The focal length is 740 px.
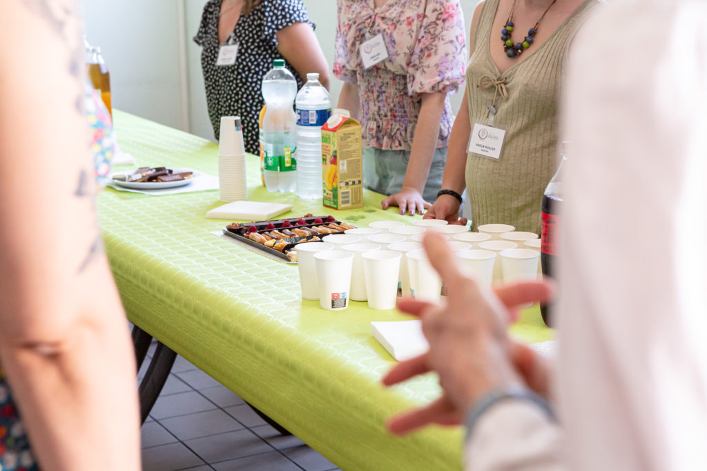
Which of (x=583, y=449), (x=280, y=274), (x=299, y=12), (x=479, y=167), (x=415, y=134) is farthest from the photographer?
(x=299, y=12)

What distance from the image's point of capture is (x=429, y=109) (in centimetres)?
232

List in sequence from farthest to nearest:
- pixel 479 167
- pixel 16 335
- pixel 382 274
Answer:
pixel 479 167, pixel 382 274, pixel 16 335

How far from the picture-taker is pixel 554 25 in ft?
5.84

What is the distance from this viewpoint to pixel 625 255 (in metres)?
0.34

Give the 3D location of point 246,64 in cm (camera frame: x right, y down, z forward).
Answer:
(-43, -69, 299)

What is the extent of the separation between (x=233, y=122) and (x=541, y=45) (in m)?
0.87

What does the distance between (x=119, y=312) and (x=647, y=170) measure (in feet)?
1.52

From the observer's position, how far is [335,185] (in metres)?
2.00

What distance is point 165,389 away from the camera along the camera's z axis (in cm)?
289

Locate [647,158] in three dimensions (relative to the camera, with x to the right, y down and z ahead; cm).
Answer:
(13, -4, 34)

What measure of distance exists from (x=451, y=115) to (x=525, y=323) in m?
1.50

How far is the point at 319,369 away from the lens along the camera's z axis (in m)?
1.09

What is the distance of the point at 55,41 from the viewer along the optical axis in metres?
0.58

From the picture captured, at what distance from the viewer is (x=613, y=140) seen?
35 cm

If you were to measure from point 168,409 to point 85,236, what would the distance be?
227 centimetres

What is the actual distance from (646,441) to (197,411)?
8.33ft

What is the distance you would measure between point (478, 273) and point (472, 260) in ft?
0.08

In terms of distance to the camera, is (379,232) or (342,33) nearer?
(379,232)

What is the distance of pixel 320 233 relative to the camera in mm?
1673

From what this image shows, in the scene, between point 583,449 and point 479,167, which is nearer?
point 583,449

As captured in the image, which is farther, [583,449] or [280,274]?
[280,274]

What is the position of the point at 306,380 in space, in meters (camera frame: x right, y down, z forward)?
(-0.07, 0.22, 1.12)
